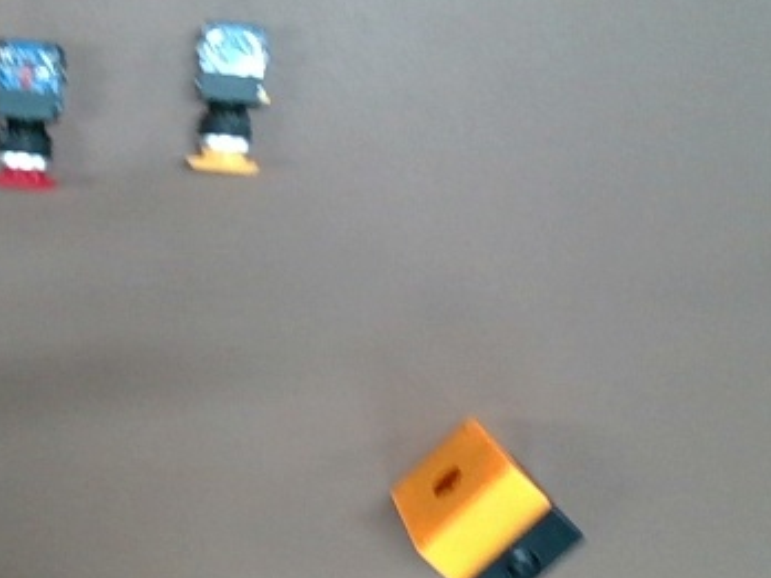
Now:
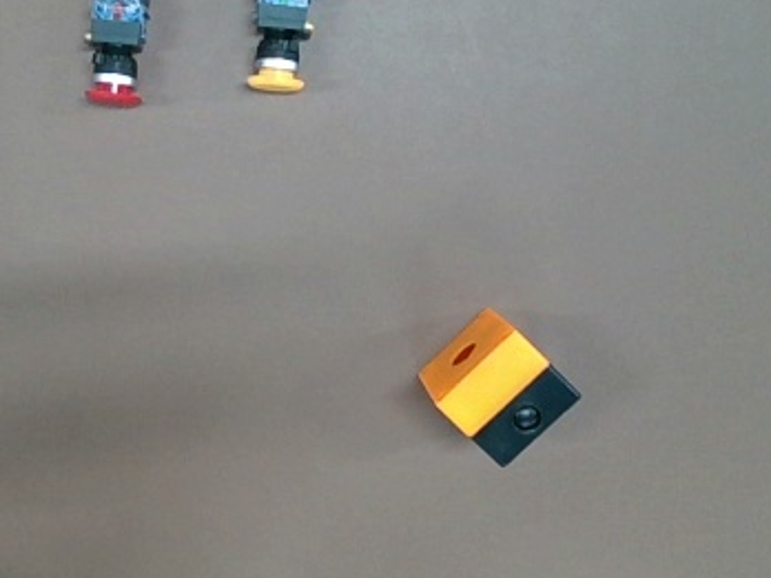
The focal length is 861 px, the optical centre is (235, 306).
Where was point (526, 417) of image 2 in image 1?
[523, 564]
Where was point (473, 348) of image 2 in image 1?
[457, 476]
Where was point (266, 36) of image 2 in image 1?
[212, 108]
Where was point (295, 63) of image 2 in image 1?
[247, 141]
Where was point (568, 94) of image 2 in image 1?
[567, 175]
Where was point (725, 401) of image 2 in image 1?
[732, 515]
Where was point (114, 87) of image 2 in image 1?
[23, 171]
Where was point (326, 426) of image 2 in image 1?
[284, 553]
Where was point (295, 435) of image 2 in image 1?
[248, 564]
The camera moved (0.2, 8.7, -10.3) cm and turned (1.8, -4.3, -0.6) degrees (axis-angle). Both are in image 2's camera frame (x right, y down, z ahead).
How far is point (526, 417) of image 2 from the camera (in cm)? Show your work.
In image 1: (523, 564)
Lens distortion: small
Corrected for the turn = (523, 564) rotated by (-1.8, 4.3, 0.6) degrees = (597, 605)
Shift in y = 605 - 417 = 188 px
Pixels from centre = 605 - 306 = 299 px
Depth = (focal length * move down - pixels from centre * move ahead) / shift = (861 * 8.7 - 299 * (-10.3)) / 188 = (7490.7 - (-3079.7)) / 188 = 10570.4 / 188 = 56.2 cm
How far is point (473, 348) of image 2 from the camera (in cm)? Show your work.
In image 1: (457, 476)
Lens distortion: small
Corrected for the turn = (457, 476) rotated by (-1.8, 4.3, 0.6) degrees = (527, 511)
Shift in y = 511 - 348 = 163 px
Pixels from centre = 511 - 306 = 205 px
Depth = (focal length * move down - pixels from centre * move ahead) / shift = (861 * 8.7 - 205 * (-10.3)) / 163 = (7490.7 - (-2111.5)) / 163 = 9602.2 / 163 = 58.9 cm
